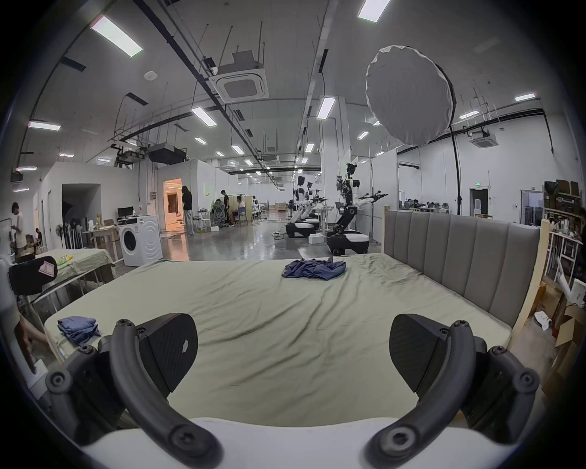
- what depth is the spot at (296, 249) at
Give it in feet.
- around 11ft
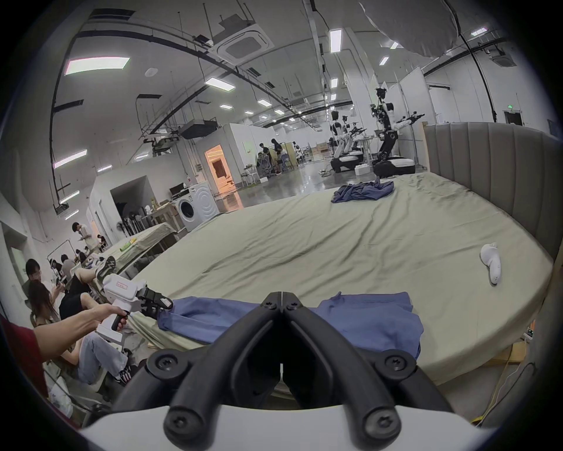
- what depth is the spot at (332, 244) at
Give it in feet.
- around 2ft
